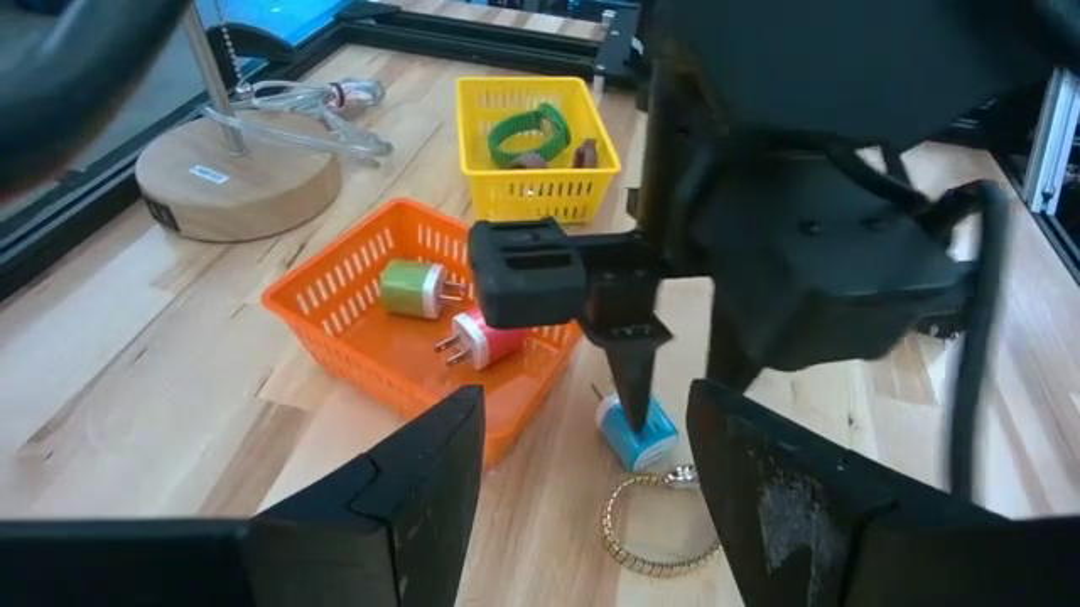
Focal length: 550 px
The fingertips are 17 centimetres off the tabletop.
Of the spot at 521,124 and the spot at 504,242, the spot at 521,124 is lower.
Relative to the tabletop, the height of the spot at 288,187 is 3 centimetres.
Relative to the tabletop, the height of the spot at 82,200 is 2 centimetres.
